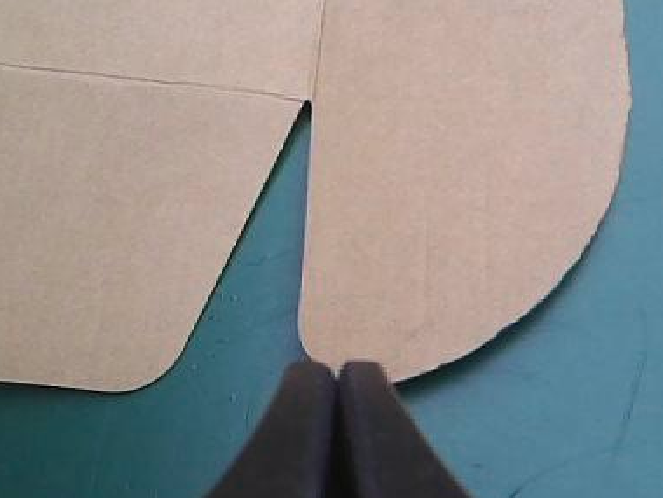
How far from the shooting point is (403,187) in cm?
25.0

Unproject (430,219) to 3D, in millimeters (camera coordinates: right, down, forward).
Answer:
(28, -9, 246)

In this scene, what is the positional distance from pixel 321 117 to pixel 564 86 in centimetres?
7.5

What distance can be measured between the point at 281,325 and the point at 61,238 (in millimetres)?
68

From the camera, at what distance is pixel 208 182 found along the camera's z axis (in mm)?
250

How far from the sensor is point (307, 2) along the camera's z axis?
274mm

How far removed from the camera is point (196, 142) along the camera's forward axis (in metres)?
0.255

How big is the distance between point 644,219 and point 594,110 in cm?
3.6

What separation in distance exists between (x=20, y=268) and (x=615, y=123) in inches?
7.04

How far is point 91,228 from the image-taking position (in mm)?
246

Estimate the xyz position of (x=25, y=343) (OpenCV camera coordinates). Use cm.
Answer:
(-8.3, 2.5, 23.5)

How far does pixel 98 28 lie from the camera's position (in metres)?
0.271

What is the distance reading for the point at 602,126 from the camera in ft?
0.849

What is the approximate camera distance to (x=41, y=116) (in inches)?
10.23

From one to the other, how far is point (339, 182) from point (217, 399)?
70 millimetres

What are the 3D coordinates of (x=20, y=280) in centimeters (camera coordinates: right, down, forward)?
(-8.7, 0.9, 24.1)

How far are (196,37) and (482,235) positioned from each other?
0.357 feet

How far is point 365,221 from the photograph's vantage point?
0.808 ft
